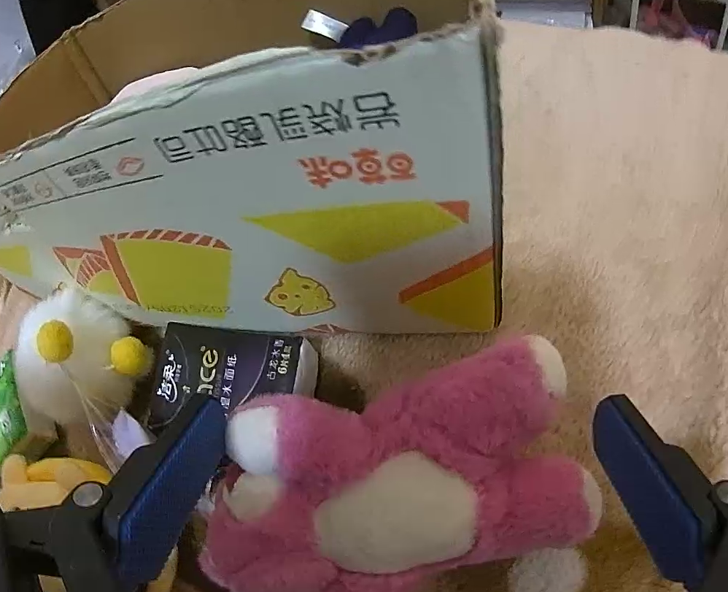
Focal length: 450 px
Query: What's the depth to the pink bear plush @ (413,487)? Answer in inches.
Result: Depth: 4.1 in.
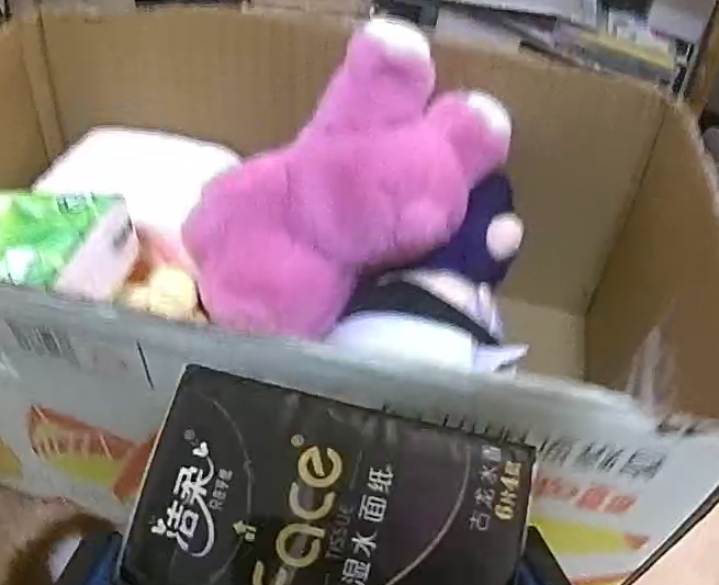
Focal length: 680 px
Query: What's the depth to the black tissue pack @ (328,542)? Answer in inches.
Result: Depth: 4.0 in.
